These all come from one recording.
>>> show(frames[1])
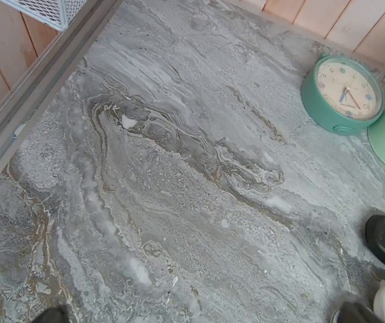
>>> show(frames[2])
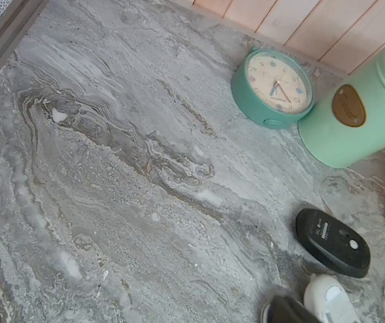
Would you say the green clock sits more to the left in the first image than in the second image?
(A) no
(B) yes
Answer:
(A) no
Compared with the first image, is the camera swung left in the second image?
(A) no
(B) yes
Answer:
(A) no
